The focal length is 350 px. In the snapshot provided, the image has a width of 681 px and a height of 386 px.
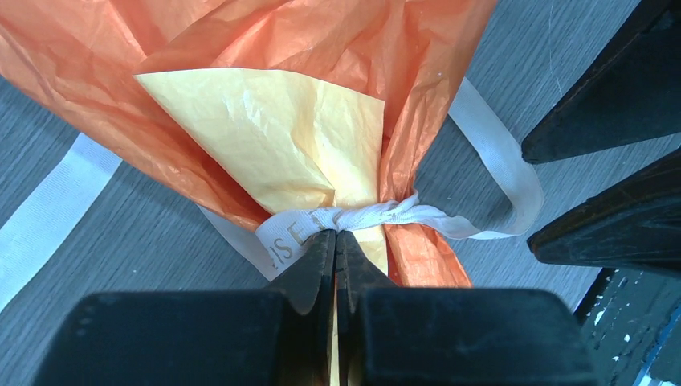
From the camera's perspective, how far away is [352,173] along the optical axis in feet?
0.50

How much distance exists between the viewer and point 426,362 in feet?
0.10

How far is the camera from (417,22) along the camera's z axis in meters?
0.17

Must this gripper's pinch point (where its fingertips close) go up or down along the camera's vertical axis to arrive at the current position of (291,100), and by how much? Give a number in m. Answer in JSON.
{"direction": "up", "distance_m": 0.055}

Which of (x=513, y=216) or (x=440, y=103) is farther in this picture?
(x=513, y=216)

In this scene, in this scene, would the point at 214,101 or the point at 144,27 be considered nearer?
the point at 214,101

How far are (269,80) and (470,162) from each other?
147 mm

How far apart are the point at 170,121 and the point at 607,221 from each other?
167 mm

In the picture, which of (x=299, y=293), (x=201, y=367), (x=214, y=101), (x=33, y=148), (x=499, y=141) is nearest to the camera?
(x=201, y=367)

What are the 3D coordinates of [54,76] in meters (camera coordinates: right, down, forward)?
(-0.111, -0.045, 0.134)

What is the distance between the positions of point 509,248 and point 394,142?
0.13 metres

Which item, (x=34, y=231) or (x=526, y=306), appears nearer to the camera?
(x=526, y=306)

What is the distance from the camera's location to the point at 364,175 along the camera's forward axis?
6.16 inches

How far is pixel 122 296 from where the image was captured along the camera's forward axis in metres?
0.03

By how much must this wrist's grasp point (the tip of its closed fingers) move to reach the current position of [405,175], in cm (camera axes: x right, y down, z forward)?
(3.4, -2.7, 1.7)

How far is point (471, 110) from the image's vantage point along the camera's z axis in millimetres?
221

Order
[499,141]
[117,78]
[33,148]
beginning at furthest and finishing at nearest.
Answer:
[499,141], [33,148], [117,78]

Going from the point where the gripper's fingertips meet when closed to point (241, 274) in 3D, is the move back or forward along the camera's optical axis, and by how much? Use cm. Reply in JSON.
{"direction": "forward", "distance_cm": 5.2}

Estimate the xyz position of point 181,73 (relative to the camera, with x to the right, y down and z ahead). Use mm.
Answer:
(-56, -42, 122)

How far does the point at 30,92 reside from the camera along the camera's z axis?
0.438ft

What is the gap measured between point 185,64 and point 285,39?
0.04m

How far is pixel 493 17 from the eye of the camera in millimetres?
225

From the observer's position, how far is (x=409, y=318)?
1.28 inches

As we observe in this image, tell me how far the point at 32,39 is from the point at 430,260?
0.621 feet

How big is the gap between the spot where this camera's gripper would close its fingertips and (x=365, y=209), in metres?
0.02

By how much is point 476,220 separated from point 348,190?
115 millimetres

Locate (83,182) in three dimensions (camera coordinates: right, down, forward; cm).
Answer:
(-13.9, -0.6, 18.5)
